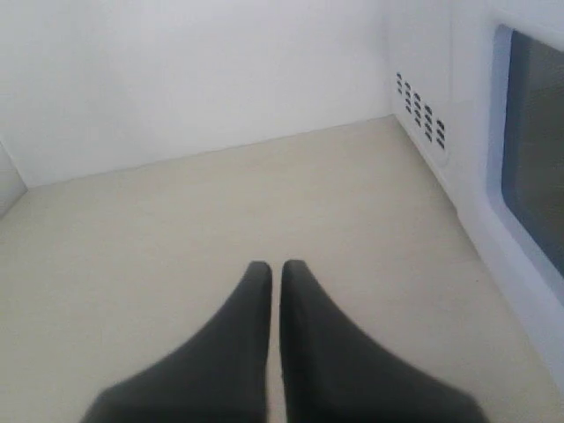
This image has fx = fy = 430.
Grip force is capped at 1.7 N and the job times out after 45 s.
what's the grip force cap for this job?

The grip force is capped at 1.7 N.

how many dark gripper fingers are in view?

There are two dark gripper fingers in view.

State how much farther from the camera the wall at pixel (176,70) is than pixel (473,246). I need it in inches. Digits only.

7.2

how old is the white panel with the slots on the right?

Can't tell its age from a photo.

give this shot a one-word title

Emptiness

Please tell me the depth of pixel (352,293) as seen from the camera. I need it in inches. Digits only.

14.5

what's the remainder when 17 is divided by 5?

It's 2.

Next: depth of pixel (98,301) minus depth of pixel (335,330). I need it in inches. Digits only.

14.0

